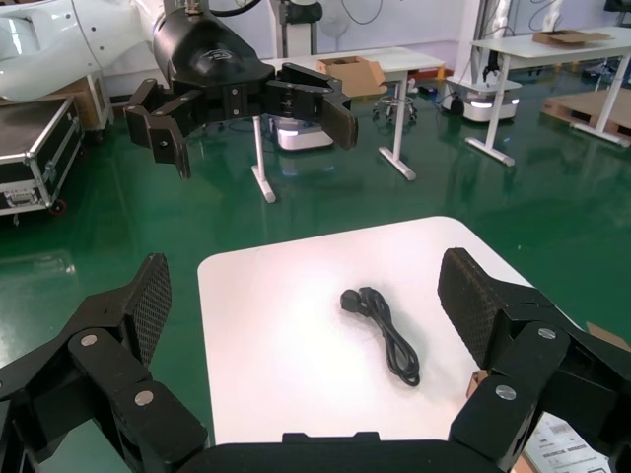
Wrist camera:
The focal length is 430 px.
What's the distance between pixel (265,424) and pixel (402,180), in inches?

about 93.8in

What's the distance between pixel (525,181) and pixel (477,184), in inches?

about 11.9in

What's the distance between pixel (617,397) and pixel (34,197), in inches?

about 95.8in

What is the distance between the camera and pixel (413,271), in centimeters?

about 87.7cm

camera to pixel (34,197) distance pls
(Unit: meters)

about 2.021m

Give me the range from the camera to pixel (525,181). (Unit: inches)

about 109.9in

